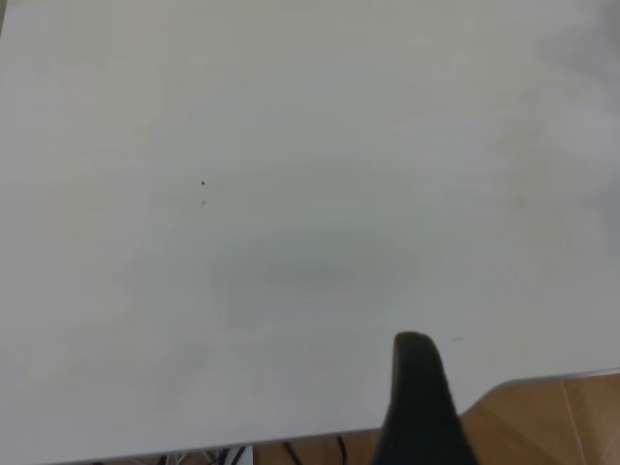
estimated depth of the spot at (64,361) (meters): 0.476
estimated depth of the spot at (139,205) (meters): 0.531
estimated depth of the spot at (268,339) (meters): 0.475
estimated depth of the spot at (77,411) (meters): 0.460
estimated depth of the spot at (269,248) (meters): 0.508
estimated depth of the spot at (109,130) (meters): 0.565
